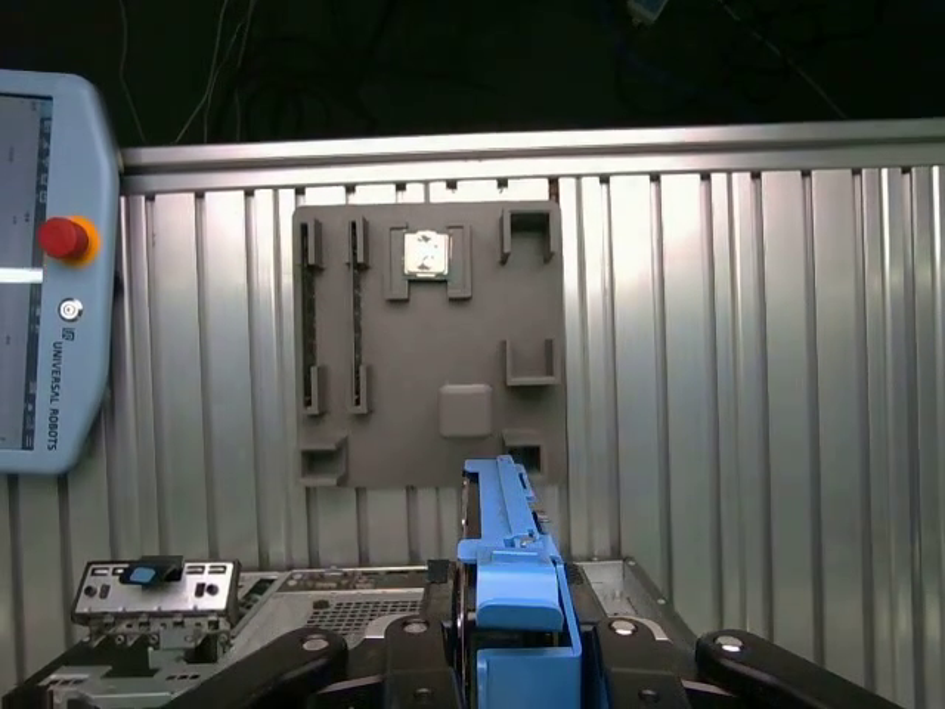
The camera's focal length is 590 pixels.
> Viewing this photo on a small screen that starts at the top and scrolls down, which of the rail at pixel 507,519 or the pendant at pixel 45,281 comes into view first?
the pendant
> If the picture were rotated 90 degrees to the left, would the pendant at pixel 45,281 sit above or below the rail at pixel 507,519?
below
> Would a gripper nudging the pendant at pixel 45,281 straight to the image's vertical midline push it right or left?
right
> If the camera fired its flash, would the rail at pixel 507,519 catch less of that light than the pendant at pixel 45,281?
no
